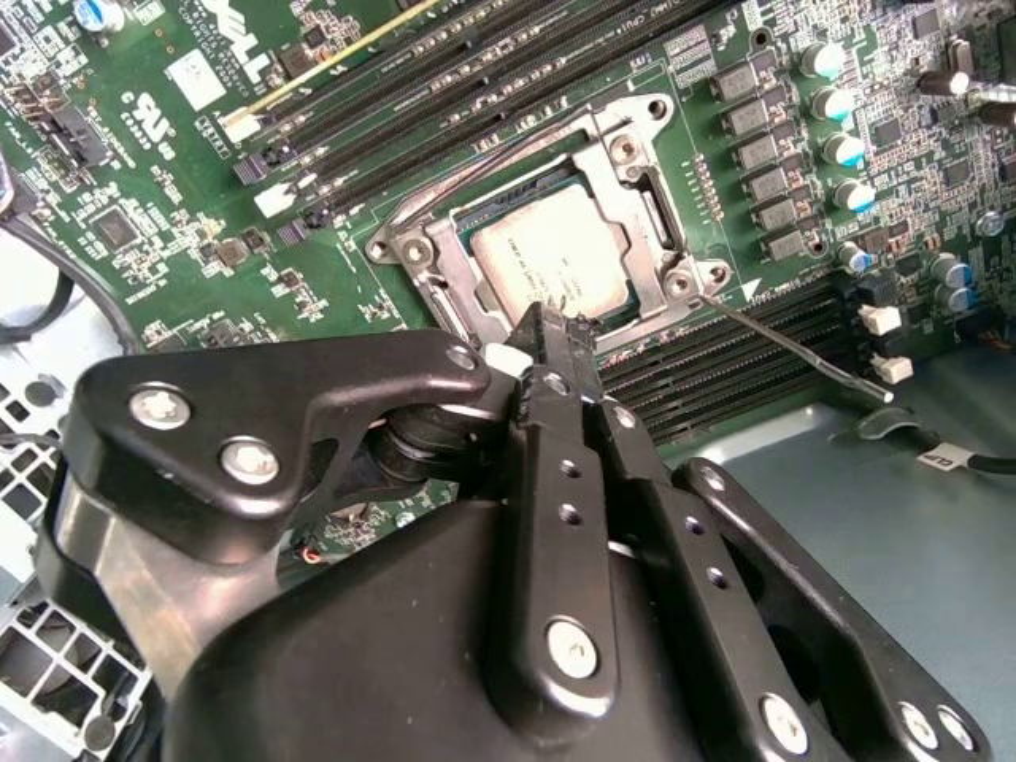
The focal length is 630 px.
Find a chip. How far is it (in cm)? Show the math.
Position in the image: (551, 253)
Edges: (496, 294), (619, 232)
Apparent size = sqrt((619 - 496)**2 + (294 - 232)**2) = 138 px
Real size ~ 4.3 cm
Distance from the camera = focal length * real size / apparent size = 630 * 4.3 / 138 = 19.6 cm
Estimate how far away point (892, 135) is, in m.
0.182
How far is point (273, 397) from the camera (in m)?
0.083
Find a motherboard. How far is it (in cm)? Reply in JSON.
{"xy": [294, 170], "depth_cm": 18.5}
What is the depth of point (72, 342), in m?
0.234
